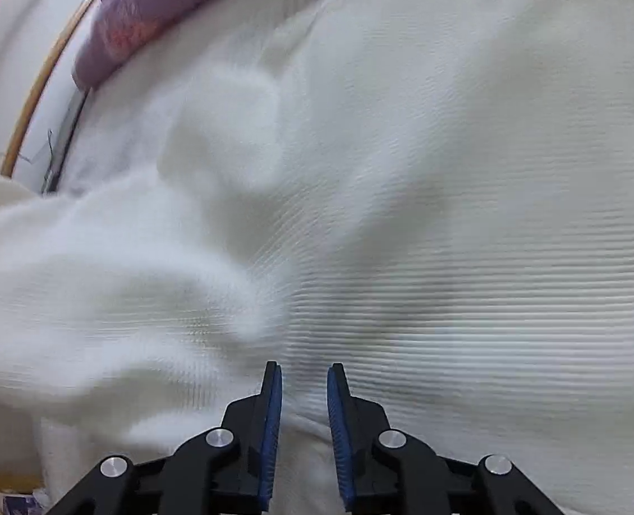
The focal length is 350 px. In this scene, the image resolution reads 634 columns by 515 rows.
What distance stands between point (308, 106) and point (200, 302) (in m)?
0.111

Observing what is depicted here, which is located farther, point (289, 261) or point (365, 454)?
point (289, 261)

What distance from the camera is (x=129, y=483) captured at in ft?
0.180

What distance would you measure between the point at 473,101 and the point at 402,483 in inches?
5.45

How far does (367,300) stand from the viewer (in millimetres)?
127

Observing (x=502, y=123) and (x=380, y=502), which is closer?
(x=380, y=502)

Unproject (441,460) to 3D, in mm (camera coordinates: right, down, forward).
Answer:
(30, 46, 66)

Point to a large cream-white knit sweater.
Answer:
[413, 237]

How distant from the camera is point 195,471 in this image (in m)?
0.060

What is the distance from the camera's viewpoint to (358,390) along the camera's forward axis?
0.406 feet

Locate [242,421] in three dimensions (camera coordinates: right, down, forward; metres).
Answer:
(-0.020, 0.044, 0.084)

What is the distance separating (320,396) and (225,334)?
5.0 cm

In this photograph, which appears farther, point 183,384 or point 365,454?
point 183,384

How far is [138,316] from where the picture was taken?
0.146 metres

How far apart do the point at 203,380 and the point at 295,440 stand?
0.048 m

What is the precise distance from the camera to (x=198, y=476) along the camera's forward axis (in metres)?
0.058

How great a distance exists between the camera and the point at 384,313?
0.407ft

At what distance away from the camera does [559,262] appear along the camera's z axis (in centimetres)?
9.9
